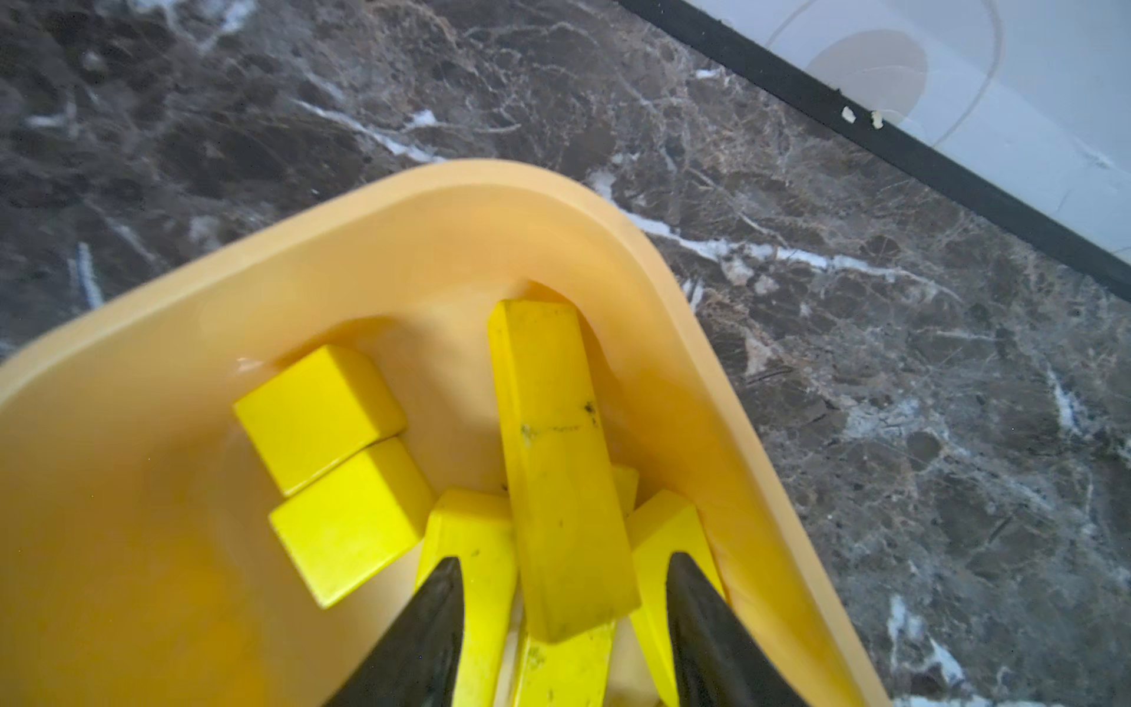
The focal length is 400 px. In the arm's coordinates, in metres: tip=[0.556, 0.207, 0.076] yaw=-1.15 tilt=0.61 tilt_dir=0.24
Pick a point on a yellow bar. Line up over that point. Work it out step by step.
Yellow bar: pixel (561, 458)
Going straight down, the gripper lands at: (561, 564)
Offset right in the image: about 0.002 m
Offset up in the image: about 0.023 m
Image right, in the arm's axes = (cos(yaw), sin(yaw)) = (cos(-1.15), sin(-1.15)) = (0.408, -0.913)
Image up, in the arm's axes = (-sin(yaw), cos(yaw)) = (0.913, 0.408)
Move = offset right * image right + offset up * image up = 0.002 * (0.408, -0.913) + 0.023 * (0.913, 0.408) = (0.022, 0.008) m
New position = tip + move = (0.556, 0.207) + (0.022, 0.008) = (0.578, 0.215) m
Length of the move = sqrt(0.022^2 + 0.008^2) = 0.023 m
Lined up already (within 0.02 m)? 0.023 >= 0.02, so no
